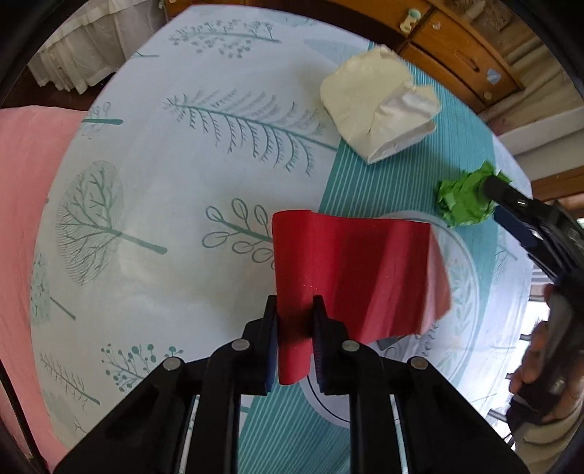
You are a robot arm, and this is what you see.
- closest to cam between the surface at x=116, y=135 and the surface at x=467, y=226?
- the surface at x=116, y=135
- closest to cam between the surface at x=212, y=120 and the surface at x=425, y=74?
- the surface at x=212, y=120
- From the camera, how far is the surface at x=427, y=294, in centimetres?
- roughly 13.1 centimetres
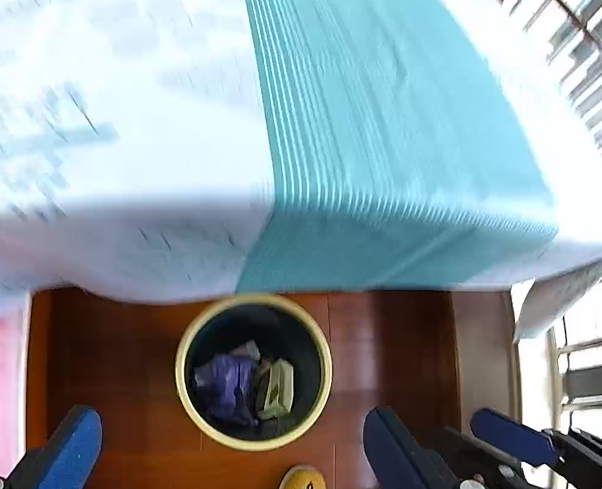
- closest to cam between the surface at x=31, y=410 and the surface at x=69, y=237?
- the surface at x=69, y=237
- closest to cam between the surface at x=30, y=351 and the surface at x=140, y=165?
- the surface at x=140, y=165
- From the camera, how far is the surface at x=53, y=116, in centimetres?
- roughly 15.7 centimetres
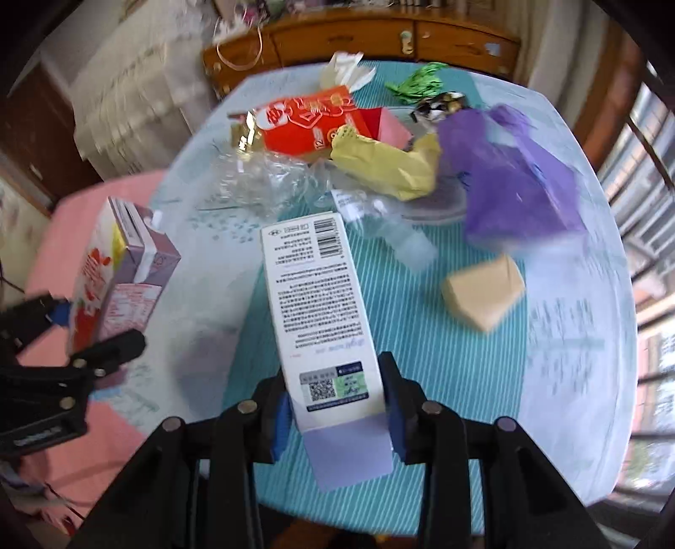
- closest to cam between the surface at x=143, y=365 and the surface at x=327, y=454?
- the surface at x=327, y=454
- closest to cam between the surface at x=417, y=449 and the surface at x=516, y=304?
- the surface at x=417, y=449
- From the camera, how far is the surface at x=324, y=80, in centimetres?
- roughly 27.5 centimetres
